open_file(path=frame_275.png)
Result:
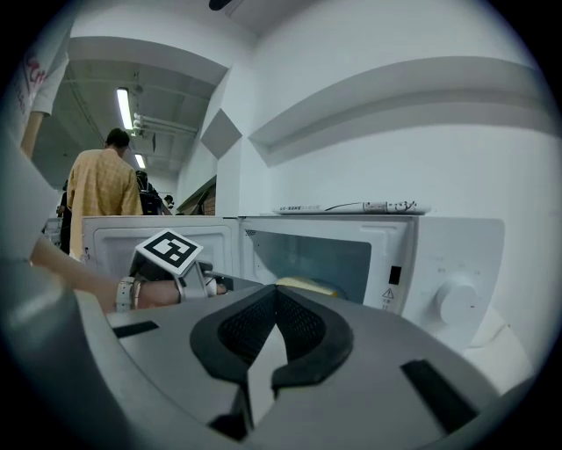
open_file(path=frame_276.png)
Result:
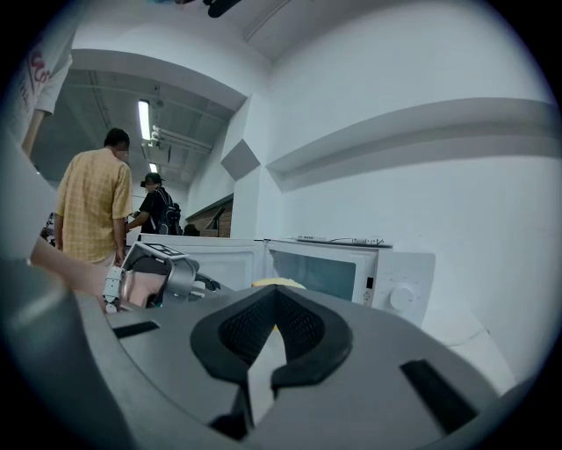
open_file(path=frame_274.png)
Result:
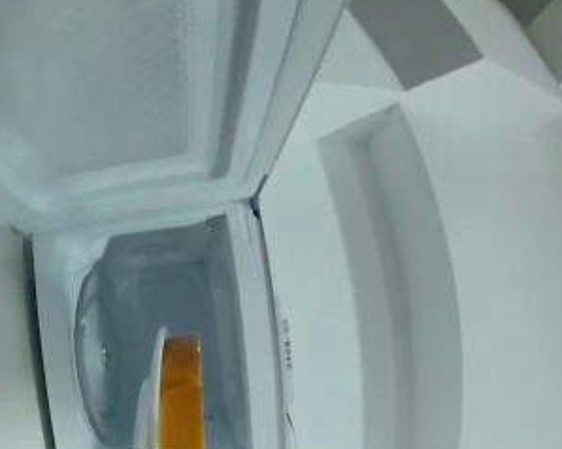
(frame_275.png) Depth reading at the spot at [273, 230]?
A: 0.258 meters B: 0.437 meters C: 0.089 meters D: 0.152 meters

A

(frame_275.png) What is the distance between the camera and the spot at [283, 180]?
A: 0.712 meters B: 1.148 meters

A

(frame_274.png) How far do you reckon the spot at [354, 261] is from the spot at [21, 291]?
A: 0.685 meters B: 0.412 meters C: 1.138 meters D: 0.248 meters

A

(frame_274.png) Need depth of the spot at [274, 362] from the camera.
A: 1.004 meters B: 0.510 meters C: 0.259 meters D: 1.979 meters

C

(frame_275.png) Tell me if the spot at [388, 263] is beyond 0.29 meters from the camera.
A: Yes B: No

B

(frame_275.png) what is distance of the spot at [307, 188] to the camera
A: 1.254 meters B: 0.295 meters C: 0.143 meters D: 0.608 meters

D

